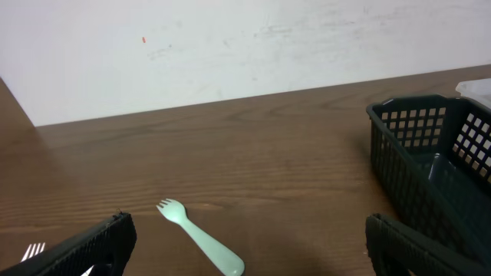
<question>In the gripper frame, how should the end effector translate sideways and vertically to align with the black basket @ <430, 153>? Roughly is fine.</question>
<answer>The sideways and vertical offset from the gripper's axis to the black basket @ <430, 153> is 26cm to the right and 10cm down.</answer>
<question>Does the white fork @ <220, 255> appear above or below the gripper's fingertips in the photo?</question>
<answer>In the photo, the white fork @ <220, 255> is below the gripper's fingertips.</answer>
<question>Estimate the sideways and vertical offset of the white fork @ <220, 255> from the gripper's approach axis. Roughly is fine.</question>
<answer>The in-plane displacement from the gripper axis to the white fork @ <220, 255> amounts to 3cm to the left and 16cm down.</answer>
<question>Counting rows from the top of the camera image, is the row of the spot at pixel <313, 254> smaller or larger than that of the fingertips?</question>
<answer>The row number is larger for the spot at pixel <313, 254>.</answer>
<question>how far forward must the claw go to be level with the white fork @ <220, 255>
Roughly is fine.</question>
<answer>It's 11cm.</answer>
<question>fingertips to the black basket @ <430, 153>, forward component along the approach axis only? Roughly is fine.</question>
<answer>It's 24cm.</answer>
